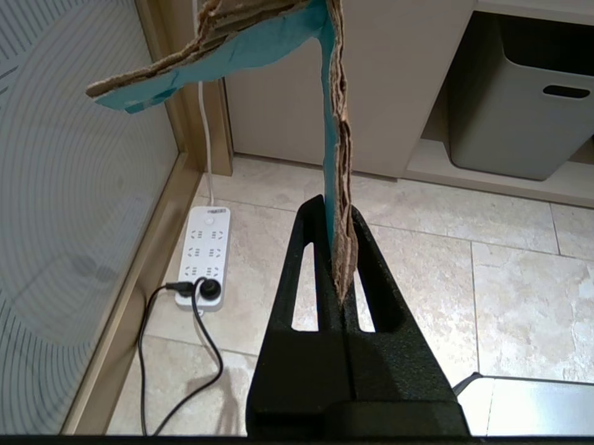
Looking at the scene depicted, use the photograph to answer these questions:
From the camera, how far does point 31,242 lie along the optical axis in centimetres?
43.9

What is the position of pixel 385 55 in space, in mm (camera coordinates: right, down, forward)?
(147, -282, 682)

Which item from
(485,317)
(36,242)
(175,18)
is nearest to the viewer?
(36,242)

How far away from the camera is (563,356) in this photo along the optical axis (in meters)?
0.76

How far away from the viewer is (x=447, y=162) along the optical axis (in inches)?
37.30

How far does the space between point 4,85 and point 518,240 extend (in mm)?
938

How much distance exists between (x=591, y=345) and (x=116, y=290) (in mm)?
881

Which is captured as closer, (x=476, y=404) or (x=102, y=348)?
(x=476, y=404)

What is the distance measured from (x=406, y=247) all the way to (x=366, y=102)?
1.033 feet

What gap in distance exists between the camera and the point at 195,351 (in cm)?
73.2

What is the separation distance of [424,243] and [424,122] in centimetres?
25.7

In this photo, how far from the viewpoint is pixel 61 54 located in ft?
1.44

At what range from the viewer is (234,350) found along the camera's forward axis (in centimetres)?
73.8

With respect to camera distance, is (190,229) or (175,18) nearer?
(175,18)

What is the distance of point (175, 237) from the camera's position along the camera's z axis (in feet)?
2.73

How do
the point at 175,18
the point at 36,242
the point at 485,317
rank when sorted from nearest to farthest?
1. the point at 36,242
2. the point at 175,18
3. the point at 485,317

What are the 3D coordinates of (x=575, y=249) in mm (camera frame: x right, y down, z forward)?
(609, 59, 886)

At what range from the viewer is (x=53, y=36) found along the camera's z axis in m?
0.42

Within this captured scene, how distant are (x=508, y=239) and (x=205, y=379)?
70.0cm

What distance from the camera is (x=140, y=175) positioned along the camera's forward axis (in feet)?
2.21

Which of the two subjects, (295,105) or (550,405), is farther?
(295,105)

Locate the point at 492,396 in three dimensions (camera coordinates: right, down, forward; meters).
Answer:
(0.237, 0.211, 0.486)

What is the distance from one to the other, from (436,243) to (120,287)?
2.085 ft
